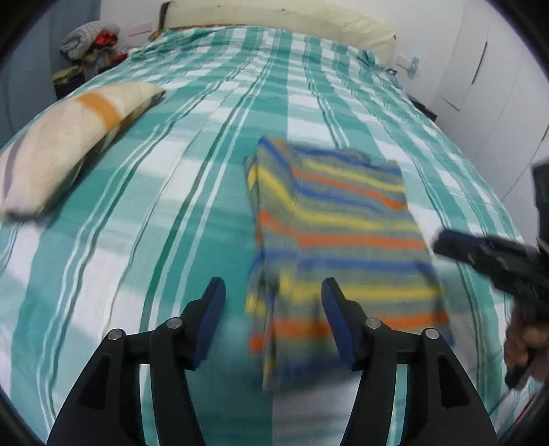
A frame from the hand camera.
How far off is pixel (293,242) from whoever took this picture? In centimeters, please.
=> 16.4
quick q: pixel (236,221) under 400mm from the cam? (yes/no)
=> Yes
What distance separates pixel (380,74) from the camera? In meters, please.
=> 1.020
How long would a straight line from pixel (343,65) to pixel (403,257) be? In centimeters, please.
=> 126.1
